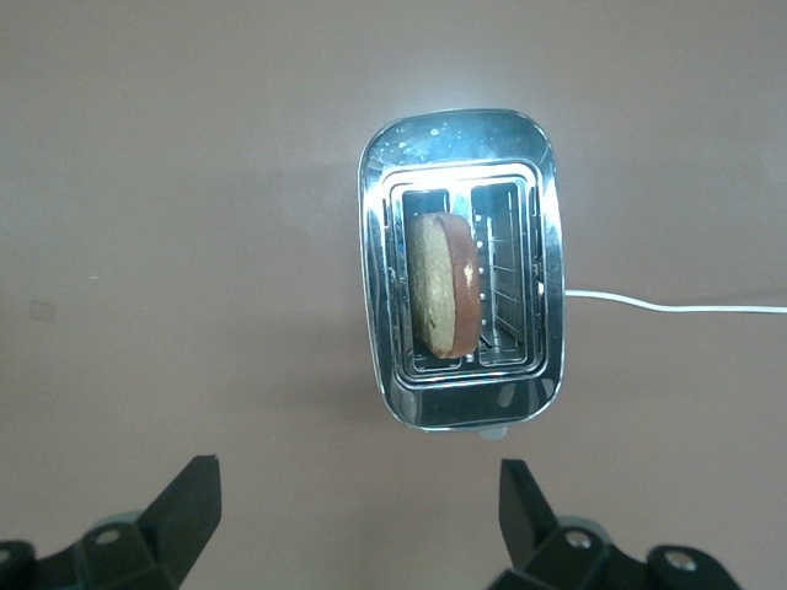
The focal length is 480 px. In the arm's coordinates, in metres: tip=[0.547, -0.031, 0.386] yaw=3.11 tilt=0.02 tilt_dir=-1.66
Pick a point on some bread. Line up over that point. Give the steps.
Bread: at (443, 283)
Spot straight below the gripper: (380, 348)
Error right in the picture ≈ 0.046 m
Error up in the picture ≈ 0.052 m
Picture right, in the arm's axes = (cos(yaw), sin(yaw)) = (cos(3.11), sin(3.11)) = (-1.000, 0.032)
Picture up, in the arm's axes = (-sin(yaw), cos(yaw)) = (-0.032, -1.000)
Move = error right × picture right + error up × picture up = 0.046 × (-1.000, 0.032) + 0.052 × (-0.032, -1.000) = (-0.048, -0.051) m
New position = tip + move = (0.547, -0.031) + (-0.048, -0.051) = (0.499, -0.082) m
Length of the move = √((-0.048)² + (-0.051)²) = 0.070 m
Already lined up (within 0.02 m)? 0.070 ≥ 0.02, so no
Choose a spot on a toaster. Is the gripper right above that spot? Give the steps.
Toaster: at (472, 401)
Spot straight below the gripper: (380, 348)
Error right in the picture ≈ 0.072 m
Error up in the picture ≈ -0.044 m
Picture right, in the arm's axes = (cos(yaw), sin(yaw)) = (cos(3.11), sin(3.11)) = (-1.000, 0.032)
Picture up, in the arm's axes = (-sin(yaw), cos(yaw)) = (-0.032, -1.000)
Move = error right × picture right + error up × picture up = 0.072 × (-1.000, 0.032) + (-0.044) × (-0.032, -1.000) = (-0.071, 0.046) m
New position = tip + move = (0.547, -0.031) + (-0.071, 0.046) = (0.476, 0.015) m
Length of the move = √((-0.071)² + 0.046²) = 0.085 m
Lined up (within 0.02 m)? 0.085 ≥ 0.02, so no
